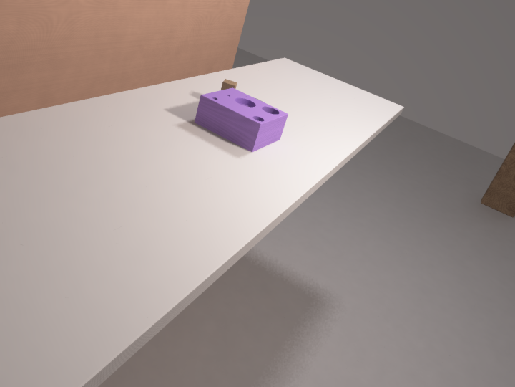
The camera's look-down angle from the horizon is 28°.
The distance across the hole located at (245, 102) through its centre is 52 mm.
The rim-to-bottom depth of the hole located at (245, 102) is 13 mm.
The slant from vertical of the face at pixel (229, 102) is 90°.
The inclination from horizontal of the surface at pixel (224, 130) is 90°.
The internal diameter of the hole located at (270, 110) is 44 mm.
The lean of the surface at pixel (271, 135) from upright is 0°.
